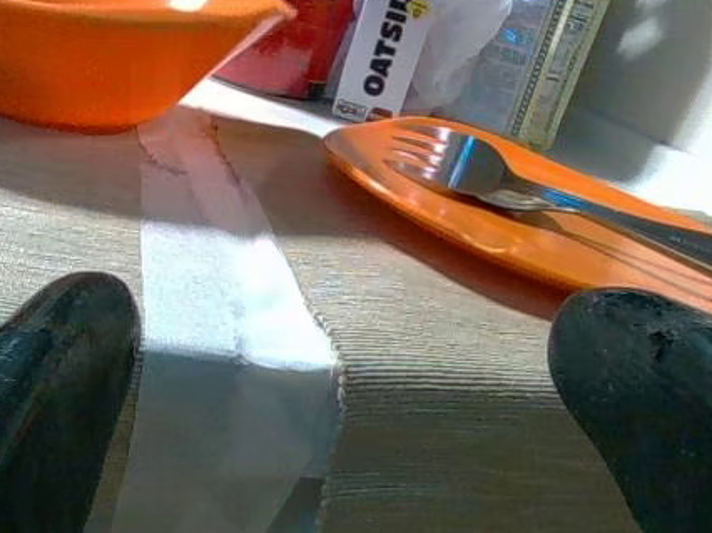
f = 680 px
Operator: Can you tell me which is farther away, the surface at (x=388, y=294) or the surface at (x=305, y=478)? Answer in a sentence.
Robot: From the camera's viewpoint, the farther of the surface at (x=388, y=294) and the surface at (x=305, y=478) is the surface at (x=388, y=294).
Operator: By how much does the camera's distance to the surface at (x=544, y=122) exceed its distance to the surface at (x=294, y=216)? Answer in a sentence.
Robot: Relative to the surface at (x=294, y=216), the surface at (x=544, y=122) is further back by 31.2 centimetres.
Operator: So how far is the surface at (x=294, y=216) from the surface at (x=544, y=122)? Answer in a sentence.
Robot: The surface at (x=294, y=216) and the surface at (x=544, y=122) are 37.2 centimetres apart.
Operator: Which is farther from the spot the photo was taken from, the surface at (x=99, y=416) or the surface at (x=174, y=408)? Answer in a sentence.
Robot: Of the pair the surface at (x=99, y=416) and the surface at (x=174, y=408), the one farther out is the surface at (x=174, y=408).
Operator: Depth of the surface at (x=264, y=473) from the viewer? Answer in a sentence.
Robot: The distance between the camera and the surface at (x=264, y=473) comes out to 16.5 centimetres.
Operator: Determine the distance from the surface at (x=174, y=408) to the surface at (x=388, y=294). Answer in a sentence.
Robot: The vector from the surface at (x=174, y=408) to the surface at (x=388, y=294) has a length of 8.0 centimetres.
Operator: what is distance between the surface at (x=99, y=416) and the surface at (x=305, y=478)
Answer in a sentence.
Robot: The estimated distance from the surface at (x=305, y=478) to the surface at (x=99, y=416) is 9.3 centimetres.
